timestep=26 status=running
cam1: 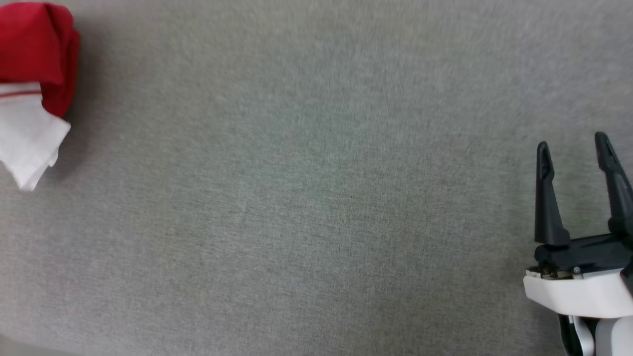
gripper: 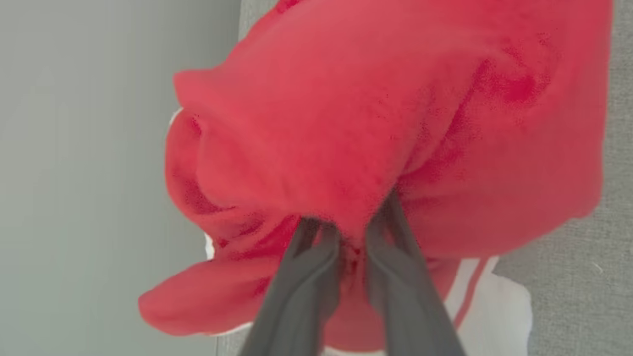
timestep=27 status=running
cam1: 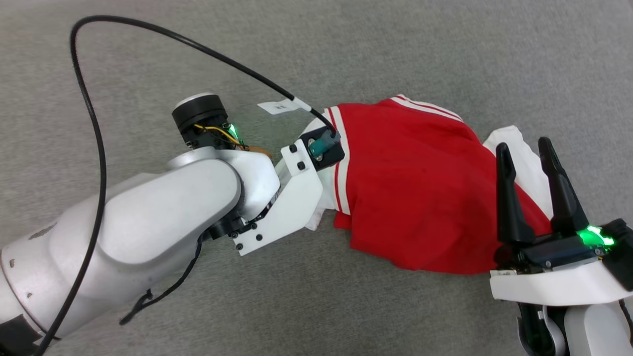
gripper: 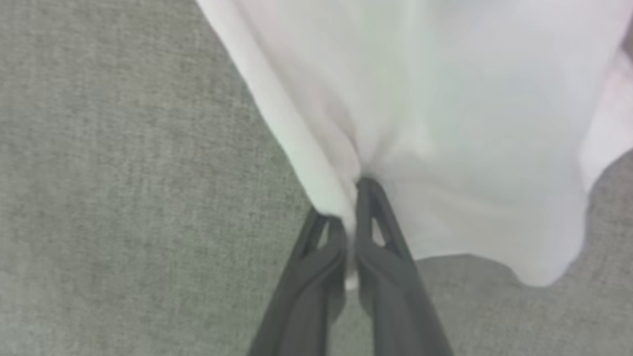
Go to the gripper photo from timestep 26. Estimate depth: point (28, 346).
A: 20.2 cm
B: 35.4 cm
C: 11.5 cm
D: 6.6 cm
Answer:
B
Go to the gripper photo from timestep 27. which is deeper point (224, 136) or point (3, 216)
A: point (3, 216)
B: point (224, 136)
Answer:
A
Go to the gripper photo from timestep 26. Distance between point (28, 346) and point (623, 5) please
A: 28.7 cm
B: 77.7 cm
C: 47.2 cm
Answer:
C
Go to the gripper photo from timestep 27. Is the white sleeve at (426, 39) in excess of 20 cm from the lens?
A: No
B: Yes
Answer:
A
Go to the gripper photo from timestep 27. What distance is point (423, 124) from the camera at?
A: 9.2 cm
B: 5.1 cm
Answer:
A
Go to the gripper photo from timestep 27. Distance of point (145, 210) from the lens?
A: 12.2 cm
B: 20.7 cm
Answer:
A
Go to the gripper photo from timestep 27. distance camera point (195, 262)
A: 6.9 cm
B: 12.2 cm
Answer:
B
